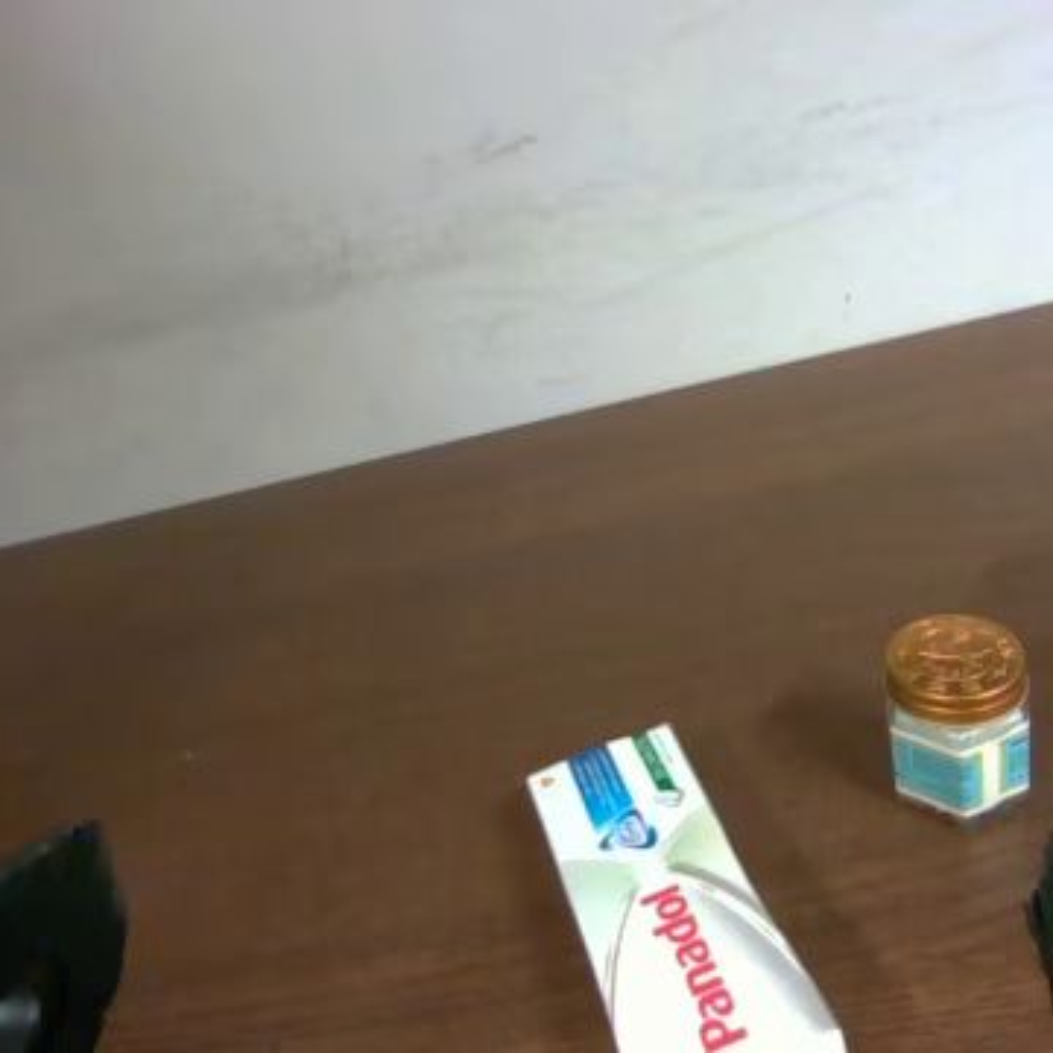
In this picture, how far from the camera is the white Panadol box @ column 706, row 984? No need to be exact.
About 23 centimetres.
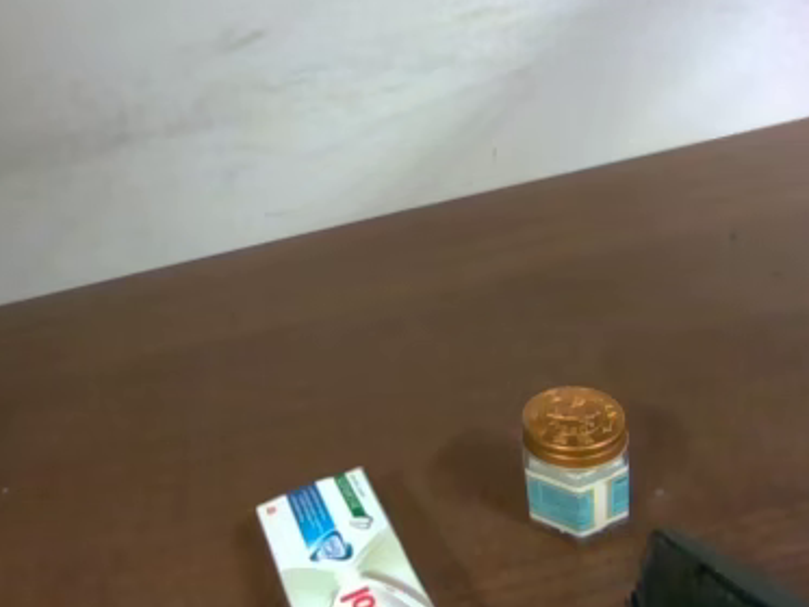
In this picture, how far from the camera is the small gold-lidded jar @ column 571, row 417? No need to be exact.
About 28 centimetres.
